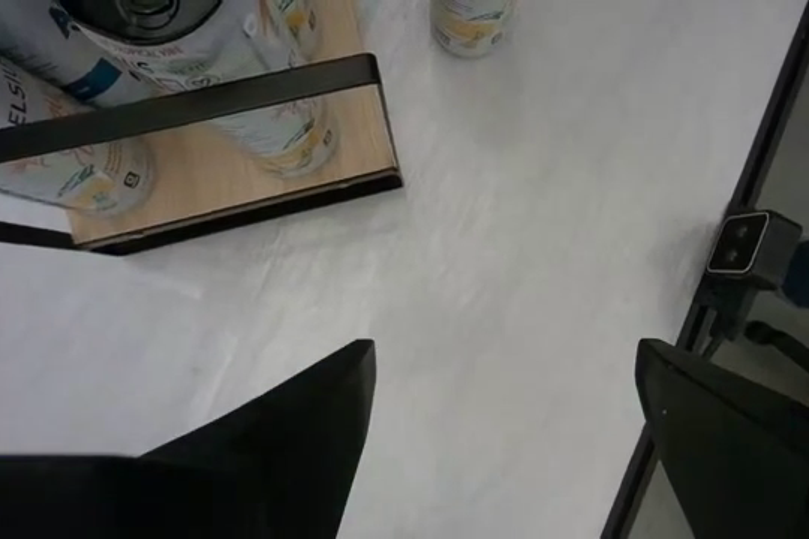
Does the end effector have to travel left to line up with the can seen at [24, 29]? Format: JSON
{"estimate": true}

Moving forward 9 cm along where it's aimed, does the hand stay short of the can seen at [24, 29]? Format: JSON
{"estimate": true}

